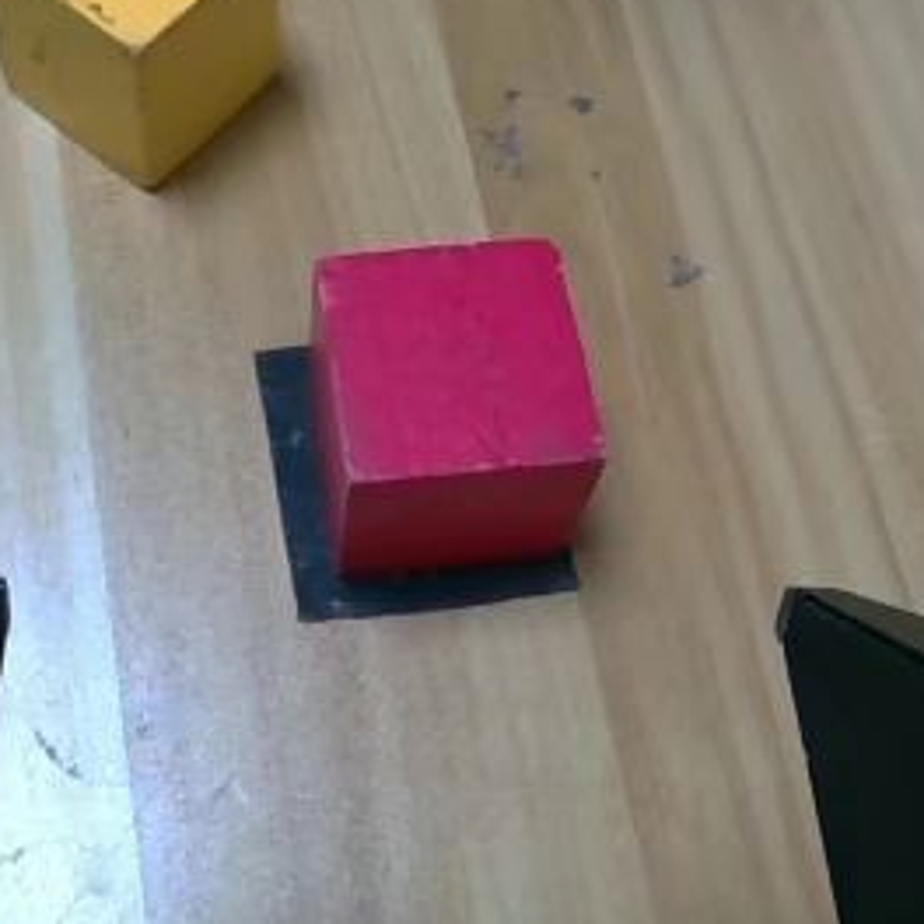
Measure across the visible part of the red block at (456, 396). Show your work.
Actual span ≈ 5.3 cm
Edge pixels: (442, 246), (473, 563)
Apparent span = sqrt((473 - 442)^2 + (563 - 246)^2) = 319 px
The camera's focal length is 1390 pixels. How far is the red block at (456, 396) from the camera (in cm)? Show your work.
Distance = focal length * actual span / apparent span = 1390 * 5.3 / 319 = 23.1 cm
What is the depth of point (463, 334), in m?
0.216
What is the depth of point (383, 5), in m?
0.293
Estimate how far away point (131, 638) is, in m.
0.237
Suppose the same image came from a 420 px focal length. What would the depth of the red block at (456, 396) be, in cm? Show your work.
Distance = focal length * actual span / apparent span = 420 * 5.3 / 319 = 7.0 cm
